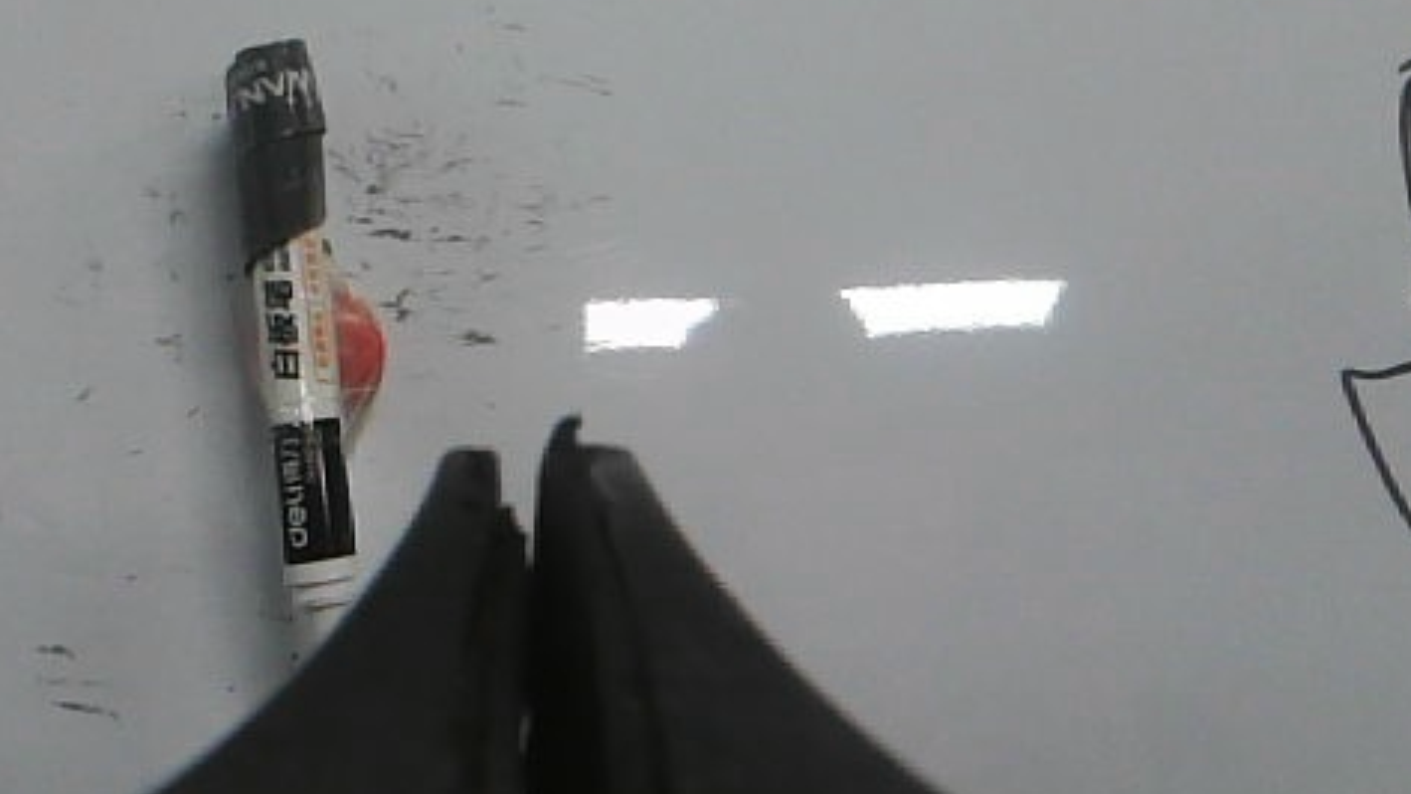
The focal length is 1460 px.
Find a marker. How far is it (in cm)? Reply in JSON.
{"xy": [275, 105], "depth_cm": 30.5}
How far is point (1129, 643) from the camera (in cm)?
32.5
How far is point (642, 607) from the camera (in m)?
0.093
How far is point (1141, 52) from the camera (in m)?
0.345
